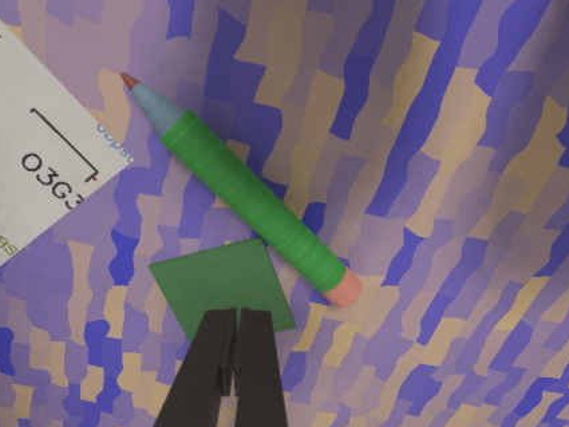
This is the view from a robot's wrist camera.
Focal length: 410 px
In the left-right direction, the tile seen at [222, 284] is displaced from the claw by 0.018 meters left.
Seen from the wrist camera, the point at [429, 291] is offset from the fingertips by 0.077 meters right.
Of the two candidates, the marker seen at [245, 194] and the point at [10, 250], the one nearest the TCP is the marker seen at [245, 194].
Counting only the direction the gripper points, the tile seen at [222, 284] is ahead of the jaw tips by 0.075 meters.
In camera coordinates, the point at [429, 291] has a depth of 0.190 meters.
